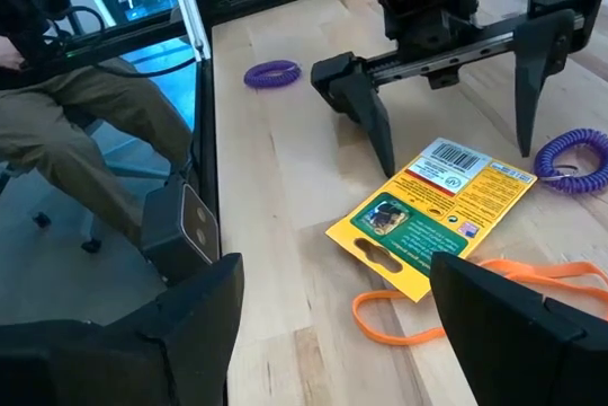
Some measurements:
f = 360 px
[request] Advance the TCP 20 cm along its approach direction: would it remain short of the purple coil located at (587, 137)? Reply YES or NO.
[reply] NO.
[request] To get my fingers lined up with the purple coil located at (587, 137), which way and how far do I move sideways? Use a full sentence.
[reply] The lateral move that lines the hand up with the purple coil located at (587, 137) is 17.1 cm right.
